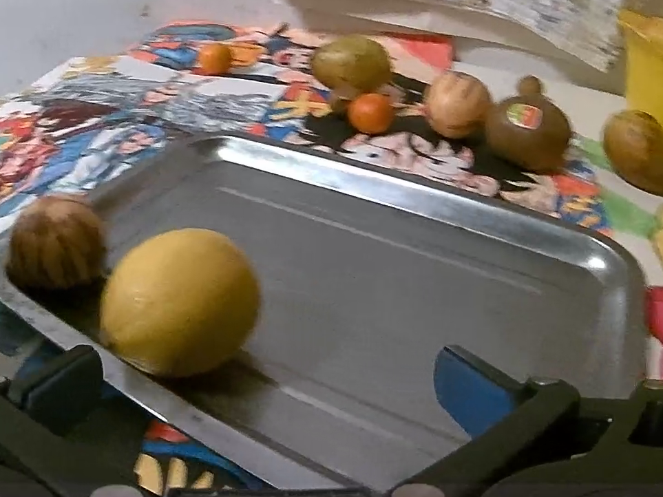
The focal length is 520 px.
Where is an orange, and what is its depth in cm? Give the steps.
Pixel: (371, 113)
Edges: (347, 113), (394, 113)
Apparent size = 394 - 347 = 47 px
Physical size ≈ 3.6 cm
Depth = focal length * physical size / apparent size = 520 * 3.6 / 47 = 39.8 cm
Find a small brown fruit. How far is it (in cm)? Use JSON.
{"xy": [57, 244], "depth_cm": 22.8}
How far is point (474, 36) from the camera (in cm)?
50.9
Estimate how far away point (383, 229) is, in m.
0.285
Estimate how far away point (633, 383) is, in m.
0.159
